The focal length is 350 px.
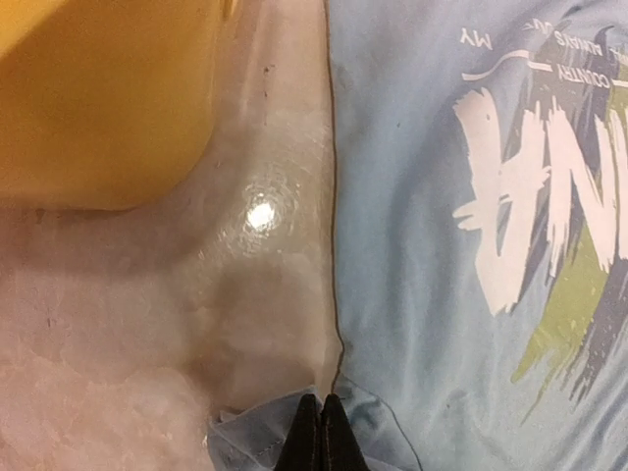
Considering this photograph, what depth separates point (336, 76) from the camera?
15.1cm

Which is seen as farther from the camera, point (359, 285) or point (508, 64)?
point (508, 64)

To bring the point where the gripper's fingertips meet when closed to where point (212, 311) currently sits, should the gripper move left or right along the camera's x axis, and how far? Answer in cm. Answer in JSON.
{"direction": "left", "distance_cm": 4.3}

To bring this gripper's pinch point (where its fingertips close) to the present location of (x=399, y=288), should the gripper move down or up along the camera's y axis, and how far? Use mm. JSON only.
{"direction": "up", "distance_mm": 28}

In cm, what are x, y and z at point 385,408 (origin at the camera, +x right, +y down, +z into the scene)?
(3.2, 7.7, 14.1)

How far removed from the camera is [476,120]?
160 mm

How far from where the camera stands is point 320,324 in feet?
0.47

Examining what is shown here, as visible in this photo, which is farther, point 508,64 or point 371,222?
point 508,64

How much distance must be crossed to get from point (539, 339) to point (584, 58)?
0.703ft

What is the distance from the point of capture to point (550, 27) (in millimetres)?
182

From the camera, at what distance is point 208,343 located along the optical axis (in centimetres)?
13.4

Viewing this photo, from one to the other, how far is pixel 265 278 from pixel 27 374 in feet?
0.43

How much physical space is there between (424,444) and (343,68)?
18.6 cm

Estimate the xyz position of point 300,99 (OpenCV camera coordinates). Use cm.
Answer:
(-0.6, -6.2, 14.9)

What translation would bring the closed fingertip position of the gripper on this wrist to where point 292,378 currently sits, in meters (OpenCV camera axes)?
(-0.011, 0.009, 0.044)

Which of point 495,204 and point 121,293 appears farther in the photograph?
point 495,204

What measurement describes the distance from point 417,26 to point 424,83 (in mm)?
39

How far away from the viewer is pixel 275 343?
5.45 inches

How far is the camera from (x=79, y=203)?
108 millimetres

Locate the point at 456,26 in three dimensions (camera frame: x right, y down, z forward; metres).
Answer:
(0.083, -0.123, 0.166)

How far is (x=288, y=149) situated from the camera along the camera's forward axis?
146 millimetres

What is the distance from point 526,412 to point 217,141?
8.44 inches

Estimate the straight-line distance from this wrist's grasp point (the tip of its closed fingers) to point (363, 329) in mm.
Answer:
55

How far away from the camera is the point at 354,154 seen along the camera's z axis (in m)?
0.15

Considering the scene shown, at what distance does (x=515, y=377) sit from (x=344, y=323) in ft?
0.34
